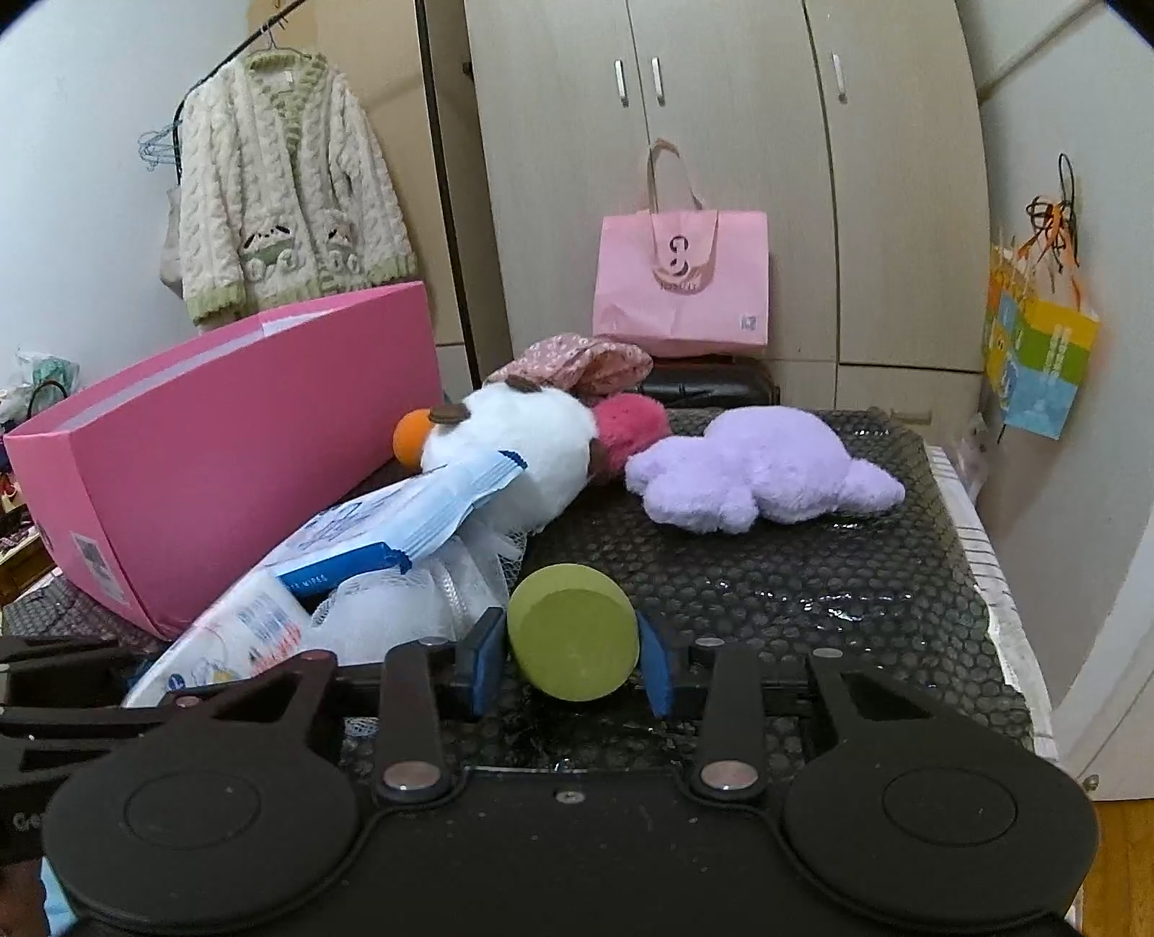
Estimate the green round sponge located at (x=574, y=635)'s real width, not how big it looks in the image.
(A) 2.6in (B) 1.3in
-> B
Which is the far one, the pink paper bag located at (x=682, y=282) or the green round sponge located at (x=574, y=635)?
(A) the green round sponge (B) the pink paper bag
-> B
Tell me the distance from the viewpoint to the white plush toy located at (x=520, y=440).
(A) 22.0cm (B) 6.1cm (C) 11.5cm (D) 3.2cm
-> A
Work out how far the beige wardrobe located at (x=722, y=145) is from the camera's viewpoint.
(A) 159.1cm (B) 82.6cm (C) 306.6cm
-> B
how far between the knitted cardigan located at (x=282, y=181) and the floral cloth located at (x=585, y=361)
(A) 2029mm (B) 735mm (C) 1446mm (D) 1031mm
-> D
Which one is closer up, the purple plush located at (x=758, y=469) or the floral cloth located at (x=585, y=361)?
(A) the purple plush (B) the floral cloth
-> A
